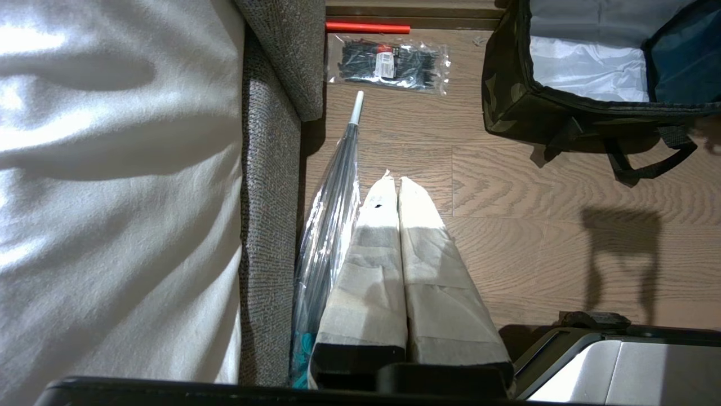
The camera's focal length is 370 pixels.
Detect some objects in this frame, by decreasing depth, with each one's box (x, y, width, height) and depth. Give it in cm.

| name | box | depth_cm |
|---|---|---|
| red stick | [326, 21, 85, 13] | 70.1 |
| plastic bag of black parts | [326, 34, 125, 61] | 69.5 |
| camouflage cooler bag | [482, 0, 239, 184] | 67.9 |
| clear plastic umbrella | [290, 91, 73, 298] | 61.8 |
| gray fabric sofa | [237, 0, 88, 386] | 40.7 |
| white blanket | [0, 0, 244, 405] | 16.9 |

